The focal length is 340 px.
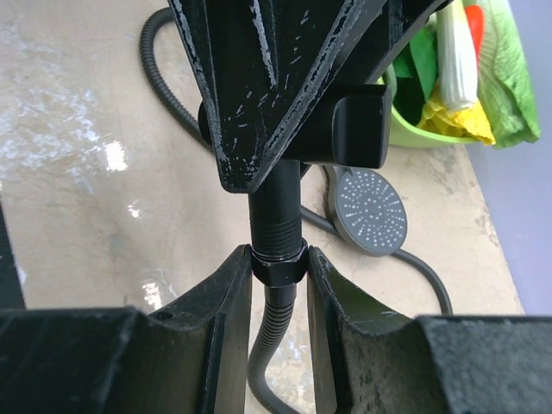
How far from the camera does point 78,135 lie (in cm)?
29.4

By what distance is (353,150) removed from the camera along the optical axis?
0.334 feet

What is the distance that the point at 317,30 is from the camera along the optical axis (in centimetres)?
8.3

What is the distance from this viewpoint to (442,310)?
497 millimetres

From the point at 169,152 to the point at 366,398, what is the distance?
31.9cm

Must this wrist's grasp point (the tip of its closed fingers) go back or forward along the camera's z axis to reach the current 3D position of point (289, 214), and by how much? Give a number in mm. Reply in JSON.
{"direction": "back", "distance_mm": 26}

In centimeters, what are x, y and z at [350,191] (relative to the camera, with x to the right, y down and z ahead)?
(8.3, -2.5, 41.5)

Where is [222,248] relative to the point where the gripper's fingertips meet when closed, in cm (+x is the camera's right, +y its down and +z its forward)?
(-5.9, 1.9, 19.1)

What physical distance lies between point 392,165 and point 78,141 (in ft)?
1.344

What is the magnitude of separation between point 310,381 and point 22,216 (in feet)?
1.008

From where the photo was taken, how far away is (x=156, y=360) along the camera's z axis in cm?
4.3

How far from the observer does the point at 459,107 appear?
0.440 meters

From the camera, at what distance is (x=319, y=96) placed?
0.305 feet

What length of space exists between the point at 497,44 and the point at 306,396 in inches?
21.43

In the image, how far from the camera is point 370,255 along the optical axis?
40.9cm

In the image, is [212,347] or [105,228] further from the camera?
[105,228]

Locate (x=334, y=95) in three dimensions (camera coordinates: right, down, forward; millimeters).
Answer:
(15, -34, 100)

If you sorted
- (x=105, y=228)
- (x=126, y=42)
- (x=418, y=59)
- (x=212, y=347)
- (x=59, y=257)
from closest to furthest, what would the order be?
(x=212, y=347)
(x=59, y=257)
(x=105, y=228)
(x=126, y=42)
(x=418, y=59)

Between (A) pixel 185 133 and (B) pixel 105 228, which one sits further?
(A) pixel 185 133

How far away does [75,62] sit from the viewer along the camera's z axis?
30.6cm

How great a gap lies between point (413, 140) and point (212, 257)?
12.63 inches

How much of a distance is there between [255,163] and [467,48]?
44.2 centimetres

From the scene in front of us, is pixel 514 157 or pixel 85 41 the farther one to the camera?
pixel 514 157

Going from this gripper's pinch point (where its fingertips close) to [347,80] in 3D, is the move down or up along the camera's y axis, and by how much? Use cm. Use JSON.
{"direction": "up", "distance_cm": 6.2}

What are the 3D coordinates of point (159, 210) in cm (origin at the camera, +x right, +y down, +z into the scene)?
(-11.5, -0.2, 31.6)

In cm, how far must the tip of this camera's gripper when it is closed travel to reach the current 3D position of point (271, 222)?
3.0

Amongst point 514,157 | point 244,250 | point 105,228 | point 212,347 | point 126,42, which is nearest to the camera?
point 212,347
